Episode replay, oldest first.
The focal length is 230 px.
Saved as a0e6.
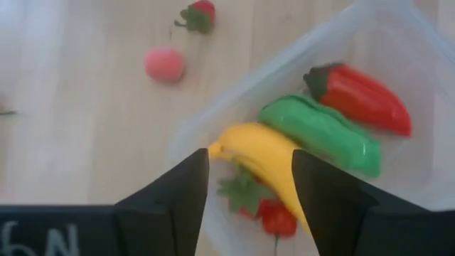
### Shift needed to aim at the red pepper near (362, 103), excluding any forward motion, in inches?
right: 3.2 and up: 0.7

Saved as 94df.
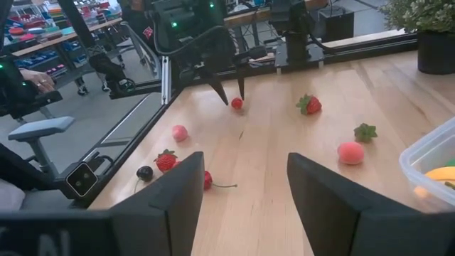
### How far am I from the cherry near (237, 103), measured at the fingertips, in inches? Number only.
16.4

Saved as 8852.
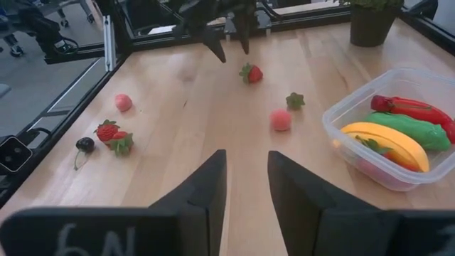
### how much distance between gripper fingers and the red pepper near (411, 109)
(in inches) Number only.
11.5

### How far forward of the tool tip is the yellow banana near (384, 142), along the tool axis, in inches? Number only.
5.4

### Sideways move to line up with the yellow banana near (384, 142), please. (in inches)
right: 6.6

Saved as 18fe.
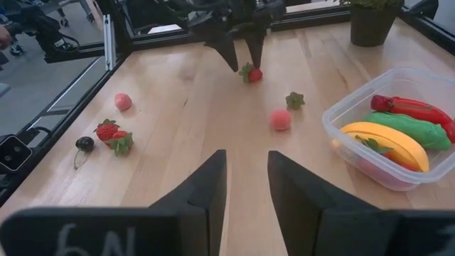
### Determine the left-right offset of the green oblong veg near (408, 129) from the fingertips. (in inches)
right: 8.1

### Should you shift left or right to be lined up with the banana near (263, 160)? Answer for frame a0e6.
right

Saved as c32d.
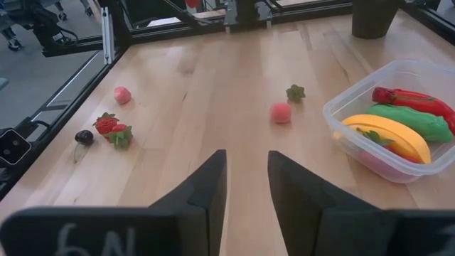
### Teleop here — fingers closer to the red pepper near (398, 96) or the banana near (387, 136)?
banana

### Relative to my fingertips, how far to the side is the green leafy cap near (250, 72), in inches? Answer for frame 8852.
right: 1.4

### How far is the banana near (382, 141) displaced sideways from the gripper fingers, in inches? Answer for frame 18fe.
right: 6.6

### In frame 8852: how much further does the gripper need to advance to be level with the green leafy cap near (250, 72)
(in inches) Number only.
13.9

